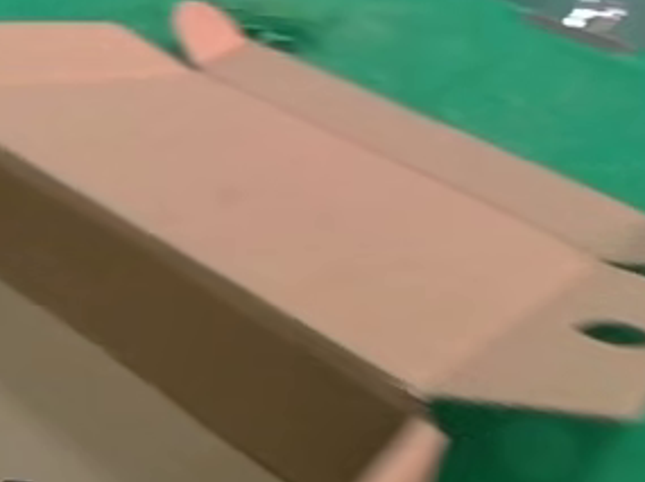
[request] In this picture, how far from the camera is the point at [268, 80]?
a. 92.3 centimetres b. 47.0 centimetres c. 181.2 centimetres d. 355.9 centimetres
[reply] b
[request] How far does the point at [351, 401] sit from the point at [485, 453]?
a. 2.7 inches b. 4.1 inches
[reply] a
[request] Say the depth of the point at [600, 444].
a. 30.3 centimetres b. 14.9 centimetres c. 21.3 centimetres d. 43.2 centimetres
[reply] a
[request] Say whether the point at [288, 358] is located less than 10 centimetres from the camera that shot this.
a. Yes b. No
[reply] b
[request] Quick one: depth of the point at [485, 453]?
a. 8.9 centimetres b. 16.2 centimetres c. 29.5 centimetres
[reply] c
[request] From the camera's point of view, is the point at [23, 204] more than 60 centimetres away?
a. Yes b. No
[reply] b
